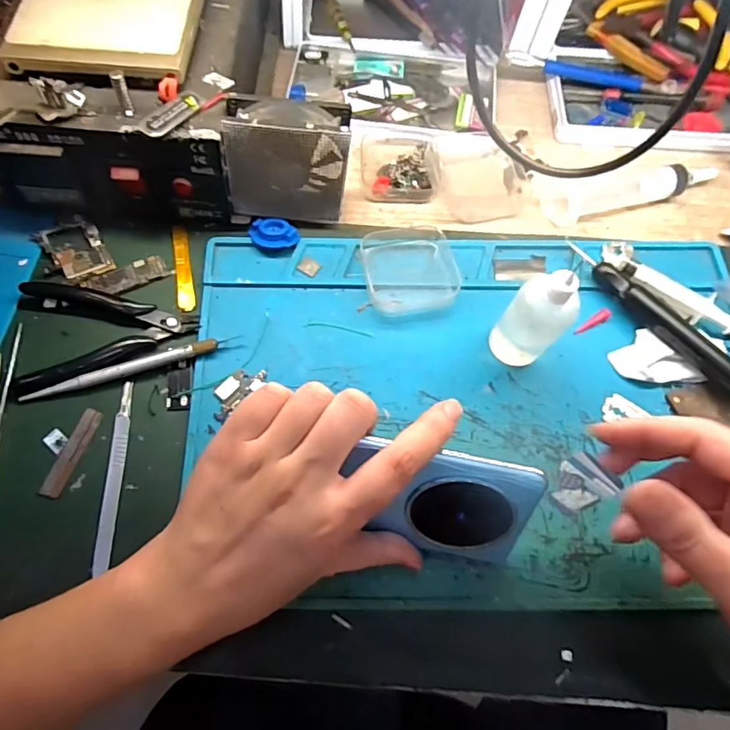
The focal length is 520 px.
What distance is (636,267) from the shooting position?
387 millimetres

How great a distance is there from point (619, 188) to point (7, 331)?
478mm

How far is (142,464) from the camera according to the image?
0.311 metres

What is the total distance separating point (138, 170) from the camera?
12.92 inches

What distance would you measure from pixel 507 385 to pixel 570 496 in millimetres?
105

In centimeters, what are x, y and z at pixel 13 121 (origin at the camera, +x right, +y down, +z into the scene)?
(-21.8, -15.0, 29.9)

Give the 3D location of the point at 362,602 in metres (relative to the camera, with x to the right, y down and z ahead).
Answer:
(-0.003, 0.133, 0.290)

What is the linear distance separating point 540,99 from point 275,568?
0.460m

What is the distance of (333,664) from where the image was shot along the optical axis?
0.919 feet

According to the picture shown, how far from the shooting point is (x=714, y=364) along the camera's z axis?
0.363 m

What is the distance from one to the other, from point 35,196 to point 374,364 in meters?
0.269

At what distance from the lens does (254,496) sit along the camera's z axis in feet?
0.766

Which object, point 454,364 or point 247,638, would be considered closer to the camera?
point 247,638

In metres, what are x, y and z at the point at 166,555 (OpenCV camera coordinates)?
(-0.094, 0.090, 0.234)

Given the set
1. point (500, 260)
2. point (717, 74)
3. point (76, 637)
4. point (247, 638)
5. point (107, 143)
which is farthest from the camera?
point (717, 74)

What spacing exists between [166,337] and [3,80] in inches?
7.61

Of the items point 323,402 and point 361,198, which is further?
point 361,198

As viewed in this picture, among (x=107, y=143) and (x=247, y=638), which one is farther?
(x=107, y=143)

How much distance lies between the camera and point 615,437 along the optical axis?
0.902 feet

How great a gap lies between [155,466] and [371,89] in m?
0.368

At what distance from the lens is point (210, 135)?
1.022 feet

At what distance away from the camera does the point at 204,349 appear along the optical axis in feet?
1.107

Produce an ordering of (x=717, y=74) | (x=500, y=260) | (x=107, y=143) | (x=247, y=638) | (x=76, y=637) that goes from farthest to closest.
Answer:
(x=717, y=74)
(x=500, y=260)
(x=107, y=143)
(x=247, y=638)
(x=76, y=637)
